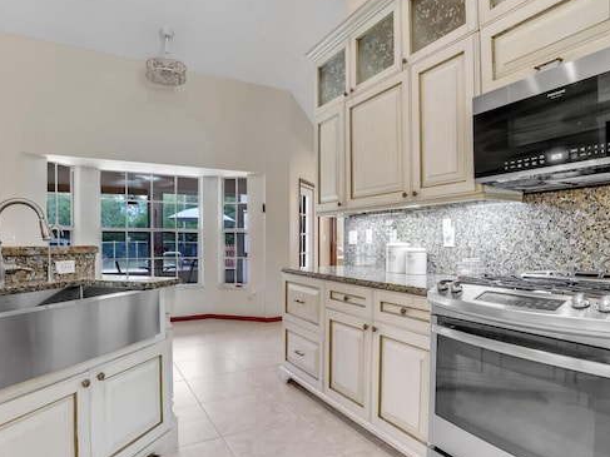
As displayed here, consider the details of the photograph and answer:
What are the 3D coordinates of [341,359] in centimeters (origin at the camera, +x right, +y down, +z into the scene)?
(23, 81, 249)

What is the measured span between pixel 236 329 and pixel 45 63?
11.6 feet

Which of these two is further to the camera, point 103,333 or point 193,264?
point 193,264

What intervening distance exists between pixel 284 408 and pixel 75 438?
1.40m

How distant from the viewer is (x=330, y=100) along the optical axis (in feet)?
10.6

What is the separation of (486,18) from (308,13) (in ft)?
9.91

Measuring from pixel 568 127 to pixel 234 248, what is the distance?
15.0ft

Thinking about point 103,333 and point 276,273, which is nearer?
point 103,333

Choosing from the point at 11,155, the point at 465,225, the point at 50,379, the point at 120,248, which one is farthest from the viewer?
the point at 120,248

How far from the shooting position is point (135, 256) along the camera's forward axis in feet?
17.4

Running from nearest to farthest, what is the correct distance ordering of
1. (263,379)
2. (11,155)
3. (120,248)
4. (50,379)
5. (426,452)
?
(50,379), (426,452), (263,379), (11,155), (120,248)

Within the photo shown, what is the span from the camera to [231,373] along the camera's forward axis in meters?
3.42

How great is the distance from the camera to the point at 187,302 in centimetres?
547

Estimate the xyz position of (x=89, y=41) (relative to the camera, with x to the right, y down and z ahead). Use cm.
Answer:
(-228, -198, 434)

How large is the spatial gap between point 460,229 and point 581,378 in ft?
4.27

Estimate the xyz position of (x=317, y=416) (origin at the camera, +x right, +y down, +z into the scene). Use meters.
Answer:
(0.08, 1.21, 2.59)

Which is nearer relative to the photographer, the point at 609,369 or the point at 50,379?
the point at 609,369

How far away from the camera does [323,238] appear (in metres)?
6.69

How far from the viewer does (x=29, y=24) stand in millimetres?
4041

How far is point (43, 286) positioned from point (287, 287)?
164cm

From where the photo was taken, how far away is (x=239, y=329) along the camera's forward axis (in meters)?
4.99

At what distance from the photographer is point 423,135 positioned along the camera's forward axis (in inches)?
89.9

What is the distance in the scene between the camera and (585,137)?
1.51 metres
